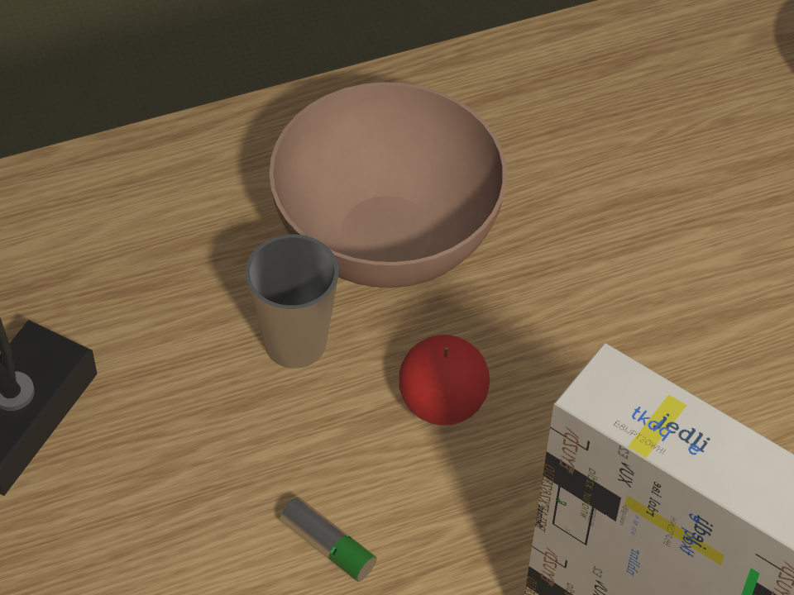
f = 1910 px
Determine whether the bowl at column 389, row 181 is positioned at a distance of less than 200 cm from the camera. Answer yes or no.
Yes.
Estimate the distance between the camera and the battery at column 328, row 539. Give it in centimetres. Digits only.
128
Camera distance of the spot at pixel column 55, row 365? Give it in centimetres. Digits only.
135
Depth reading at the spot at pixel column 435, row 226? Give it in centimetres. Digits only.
146
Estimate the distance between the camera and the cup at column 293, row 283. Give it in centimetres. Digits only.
138
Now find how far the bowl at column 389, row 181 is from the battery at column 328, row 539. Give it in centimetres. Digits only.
32
